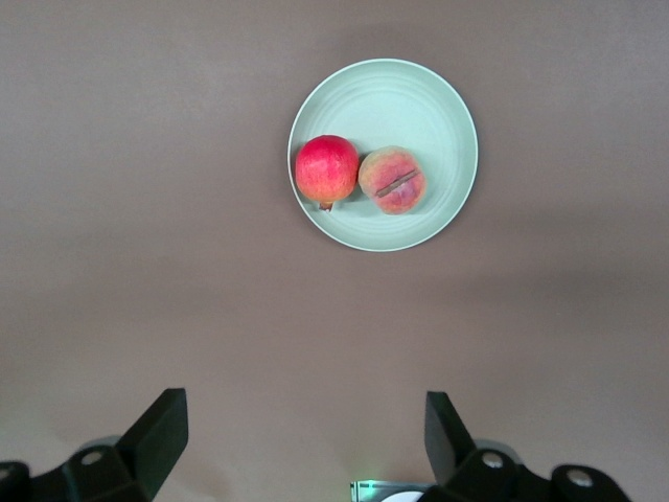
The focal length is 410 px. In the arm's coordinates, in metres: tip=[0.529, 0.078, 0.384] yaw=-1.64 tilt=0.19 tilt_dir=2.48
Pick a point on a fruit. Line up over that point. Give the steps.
Fruit: at (328, 162)
Where the gripper would land: (356, 221)
Offset right in the picture ≈ -0.027 m
Offset up in the picture ≈ 0.076 m
Picture right, in the arm's axes = (cos(yaw), sin(yaw)) = (cos(-1.64), sin(-1.64)) = (-0.069, -0.998)
Picture up, in the arm's axes = (-sin(yaw), cos(yaw)) = (0.998, -0.069)
Move = offset right * picture right + offset up * picture up = -0.027 * (-0.069, -0.998) + 0.076 * (0.998, -0.069) = (0.078, 0.022) m
New position = tip + move = (0.529, 0.078) + (0.078, 0.022) = (0.607, 0.100) m
Length of the move = sqrt(0.078^2 + 0.022^2) = 0.081 m
Lined up already (within 0.02 m)? 0.081 >= 0.02, so no
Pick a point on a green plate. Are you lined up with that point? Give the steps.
Green plate: at (377, 104)
Where the gripper would land: (356, 221)
Offset right in the picture ≈ 0.026 m
Offset up in the picture ≈ 0.142 m
Picture right, in the arm's axes = (cos(yaw), sin(yaw)) = (cos(-1.64), sin(-1.64)) = (-0.069, -0.998)
Picture up, in the arm's axes = (-sin(yaw), cos(yaw)) = (0.998, -0.069)
Move = offset right * picture right + offset up * picture up = 0.026 * (-0.069, -0.998) + 0.142 * (0.998, -0.069) = (0.140, -0.036) m
New position = tip + move = (0.529, 0.078) + (0.140, -0.036) = (0.669, 0.042) m
Length of the move = sqrt(0.140^2 + (-0.036)^2) = 0.145 m
Lined up (within 0.02 m)? 0.145 >= 0.02, so no
